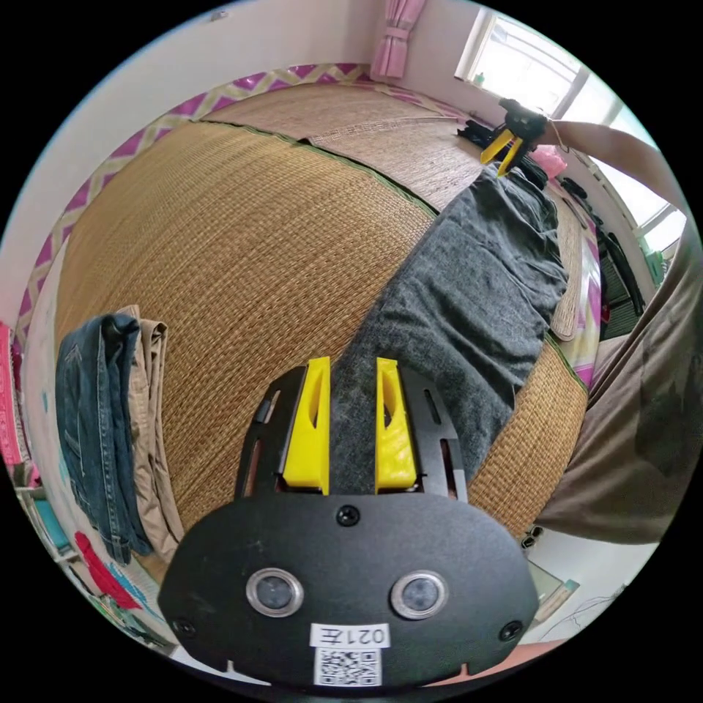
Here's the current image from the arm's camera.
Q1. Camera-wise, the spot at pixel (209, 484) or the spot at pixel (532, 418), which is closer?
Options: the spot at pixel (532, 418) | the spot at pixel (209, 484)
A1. the spot at pixel (209, 484)

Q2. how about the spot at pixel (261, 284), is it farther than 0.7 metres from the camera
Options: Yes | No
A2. No

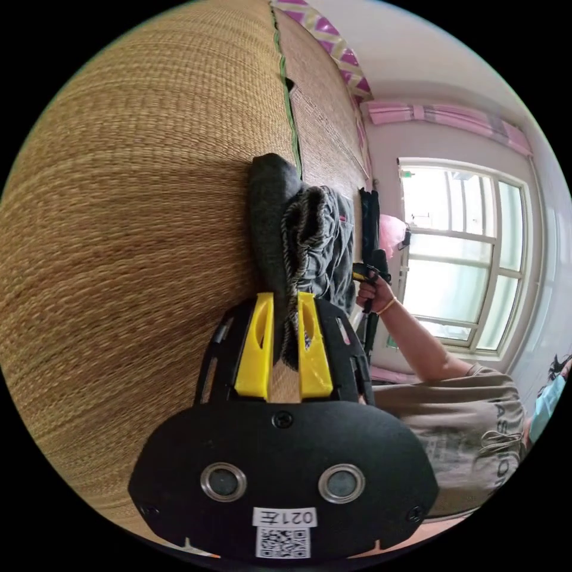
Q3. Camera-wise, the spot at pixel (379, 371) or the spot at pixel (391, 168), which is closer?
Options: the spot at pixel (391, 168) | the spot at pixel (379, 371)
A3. the spot at pixel (391, 168)

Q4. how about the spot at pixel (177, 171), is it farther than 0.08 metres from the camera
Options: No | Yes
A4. Yes

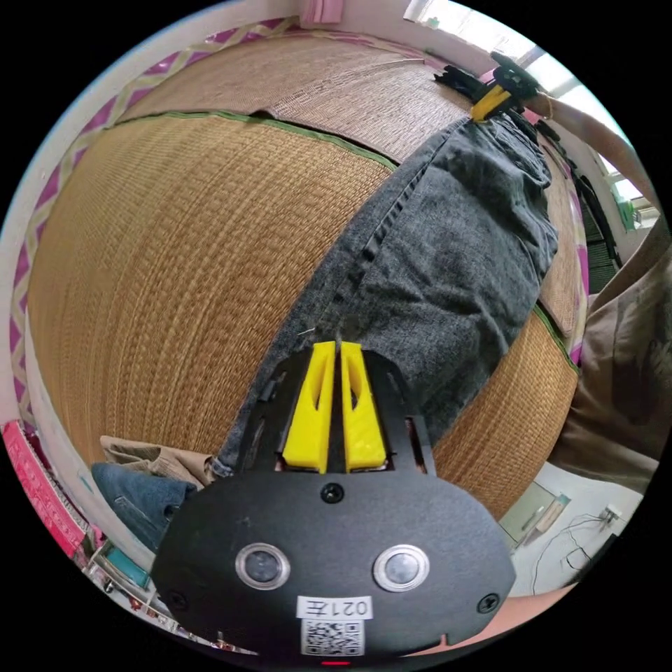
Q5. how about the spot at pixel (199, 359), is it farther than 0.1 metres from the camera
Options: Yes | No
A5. Yes

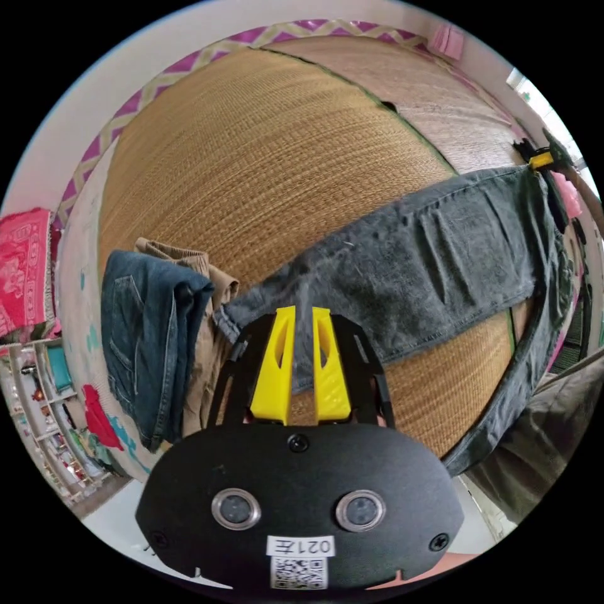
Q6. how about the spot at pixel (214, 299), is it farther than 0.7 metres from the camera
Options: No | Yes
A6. No

